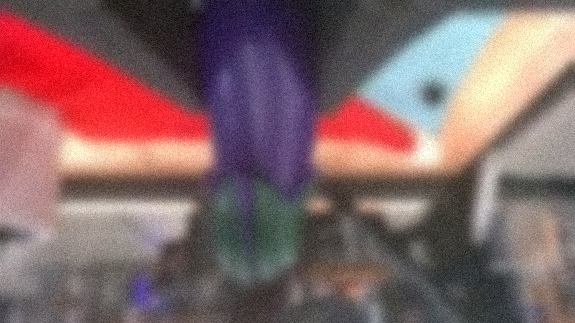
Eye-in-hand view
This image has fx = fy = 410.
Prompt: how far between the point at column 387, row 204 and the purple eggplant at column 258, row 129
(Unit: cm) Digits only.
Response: 66.8

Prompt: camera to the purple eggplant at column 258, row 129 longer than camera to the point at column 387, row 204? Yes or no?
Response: No.

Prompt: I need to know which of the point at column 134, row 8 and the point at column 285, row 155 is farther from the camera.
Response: point at column 285, row 155

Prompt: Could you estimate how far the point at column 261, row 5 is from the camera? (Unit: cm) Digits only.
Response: 8.7

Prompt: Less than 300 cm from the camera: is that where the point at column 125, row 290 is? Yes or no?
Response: No.

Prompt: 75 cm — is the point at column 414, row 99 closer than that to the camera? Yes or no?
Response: Yes.

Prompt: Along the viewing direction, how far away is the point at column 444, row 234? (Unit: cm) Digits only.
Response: 67.8

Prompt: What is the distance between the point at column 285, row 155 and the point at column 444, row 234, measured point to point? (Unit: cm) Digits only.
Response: 65.1

